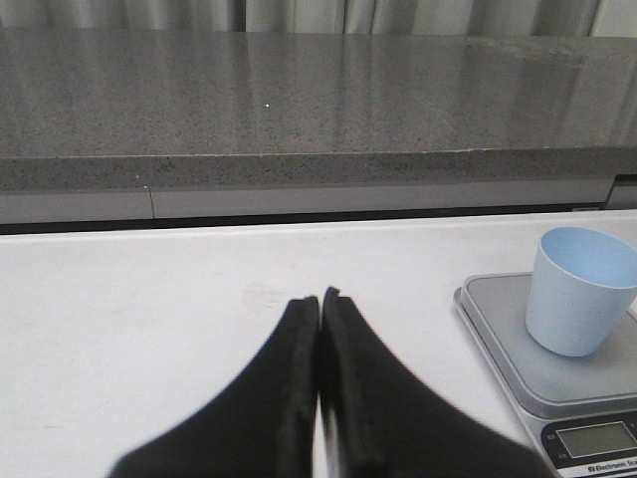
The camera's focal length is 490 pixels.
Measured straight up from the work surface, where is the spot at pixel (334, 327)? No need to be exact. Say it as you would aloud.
twenty-six centimetres
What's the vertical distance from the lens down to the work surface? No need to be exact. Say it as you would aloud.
thirty-three centimetres
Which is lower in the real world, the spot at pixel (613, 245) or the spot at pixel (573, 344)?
the spot at pixel (573, 344)
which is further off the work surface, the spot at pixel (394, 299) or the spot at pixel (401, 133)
the spot at pixel (401, 133)
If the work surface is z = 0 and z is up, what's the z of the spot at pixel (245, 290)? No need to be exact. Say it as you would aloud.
zero centimetres
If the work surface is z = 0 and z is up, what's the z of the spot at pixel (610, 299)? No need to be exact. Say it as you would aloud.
eleven centimetres
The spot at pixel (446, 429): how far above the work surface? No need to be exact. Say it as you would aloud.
twenty-seven centimetres
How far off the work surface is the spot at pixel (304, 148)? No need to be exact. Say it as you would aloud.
ten centimetres
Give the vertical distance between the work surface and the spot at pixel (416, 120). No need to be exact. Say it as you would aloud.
ten centimetres
